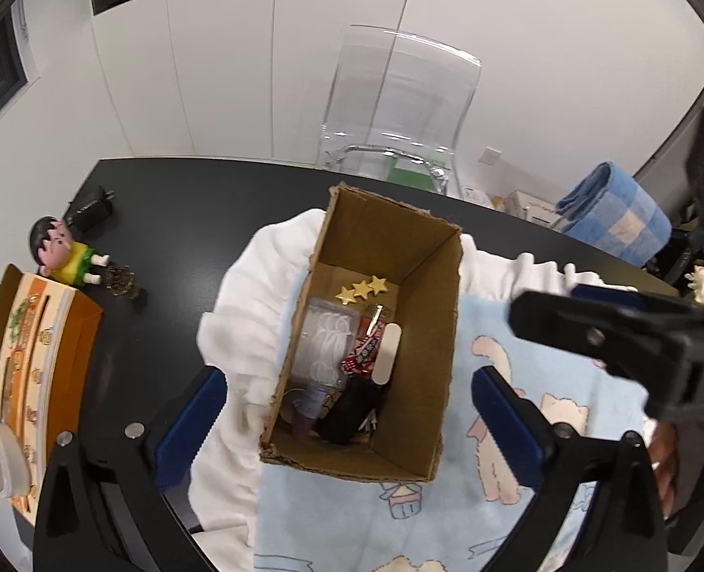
whether the cardboard box at <430, 349> is farther from the viewer than the red wrapper at <361, 351>
Yes or no?

No

What's the camera's distance to the tube at <312, 404>? Answer in a sentence.

Seen from the camera, the tube at <312, 404> lies at a depth of 24.0 cm.

Which one is less deep in the scene, the pale stick at <385, 356> or the black table at <185, 196>? Answer in a sentence.

The pale stick at <385, 356> and the black table at <185, 196> differ in depth, and the closer of them is the pale stick.

At what distance from the camera does pixel <203, 296> appear? Tell me briefly.

Pixel <203, 296> lies at roughly 31.1 cm from the camera.

